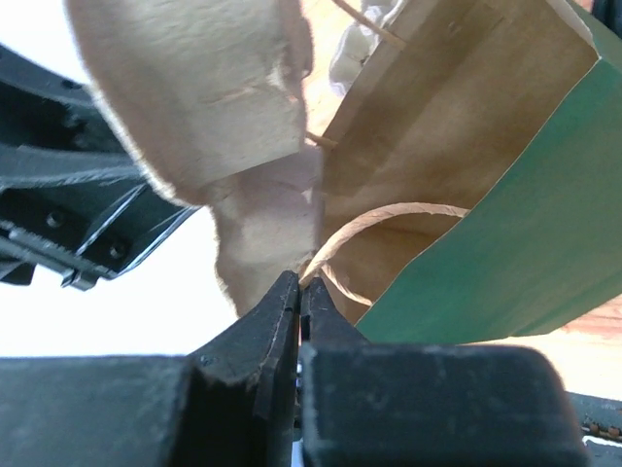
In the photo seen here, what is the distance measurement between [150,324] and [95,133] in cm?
69.3

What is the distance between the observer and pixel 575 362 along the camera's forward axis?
375 millimetres

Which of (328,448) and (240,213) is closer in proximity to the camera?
(328,448)

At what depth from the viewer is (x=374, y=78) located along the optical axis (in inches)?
8.93

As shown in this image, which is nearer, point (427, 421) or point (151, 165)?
point (427, 421)

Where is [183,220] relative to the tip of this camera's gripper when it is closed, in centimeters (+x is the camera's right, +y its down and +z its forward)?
(-5.4, -2.3, 3.8)

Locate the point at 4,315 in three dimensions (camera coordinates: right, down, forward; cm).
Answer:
(-50.9, 13.6, 69.6)

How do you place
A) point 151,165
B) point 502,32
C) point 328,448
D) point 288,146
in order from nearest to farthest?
point 328,448
point 151,165
point 288,146
point 502,32

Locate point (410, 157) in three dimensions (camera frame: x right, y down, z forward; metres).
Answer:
(0.066, -0.051, 0.276)

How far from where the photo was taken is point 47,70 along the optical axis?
0.19 meters

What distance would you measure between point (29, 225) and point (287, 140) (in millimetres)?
121

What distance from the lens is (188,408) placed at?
40mm

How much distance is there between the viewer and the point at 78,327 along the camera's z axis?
752 mm

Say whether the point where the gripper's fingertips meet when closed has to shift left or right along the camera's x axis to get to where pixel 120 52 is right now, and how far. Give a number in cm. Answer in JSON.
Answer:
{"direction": "left", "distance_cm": 4.1}

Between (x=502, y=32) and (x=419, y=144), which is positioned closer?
(x=502, y=32)

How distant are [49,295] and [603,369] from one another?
80.5 centimetres

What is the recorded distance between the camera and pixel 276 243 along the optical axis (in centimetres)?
17.5

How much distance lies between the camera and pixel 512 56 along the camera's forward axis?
0.734 ft

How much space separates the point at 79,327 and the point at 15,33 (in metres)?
0.54

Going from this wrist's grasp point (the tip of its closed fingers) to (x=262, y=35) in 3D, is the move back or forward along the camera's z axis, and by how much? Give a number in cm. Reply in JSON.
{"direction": "back", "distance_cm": 4.1}

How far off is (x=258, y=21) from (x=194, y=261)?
32.26 inches

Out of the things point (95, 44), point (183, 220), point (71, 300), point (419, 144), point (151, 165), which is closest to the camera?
point (95, 44)

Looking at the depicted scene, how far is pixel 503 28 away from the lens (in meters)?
0.21

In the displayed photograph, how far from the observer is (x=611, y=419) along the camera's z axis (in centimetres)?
36.1

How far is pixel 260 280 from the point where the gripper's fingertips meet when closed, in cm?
3.6

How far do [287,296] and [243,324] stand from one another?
0.074ft

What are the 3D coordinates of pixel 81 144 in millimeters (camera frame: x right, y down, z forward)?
(-113, -44, 205)
